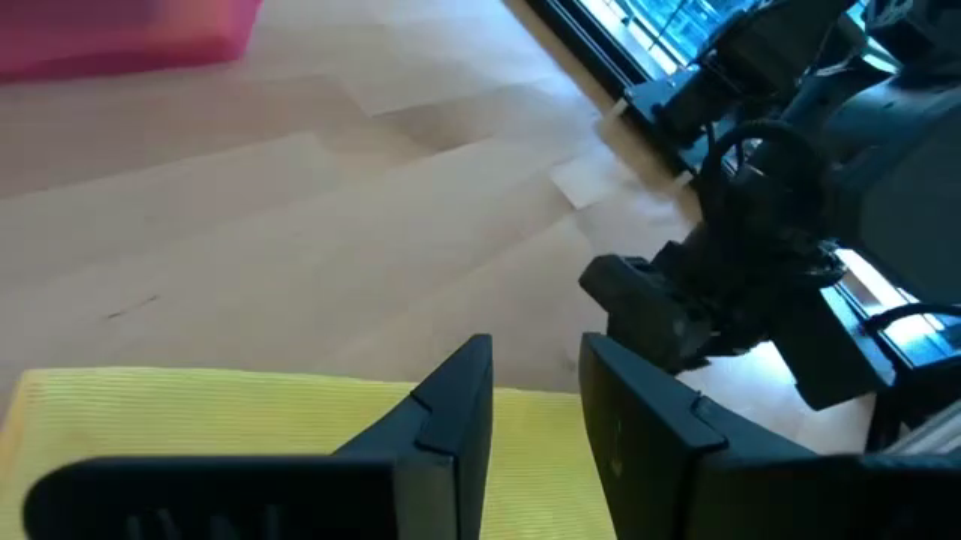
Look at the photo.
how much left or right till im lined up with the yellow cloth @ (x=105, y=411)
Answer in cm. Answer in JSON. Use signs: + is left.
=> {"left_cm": 16.9}
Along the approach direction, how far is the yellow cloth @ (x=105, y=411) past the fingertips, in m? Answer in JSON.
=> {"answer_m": 0.073}
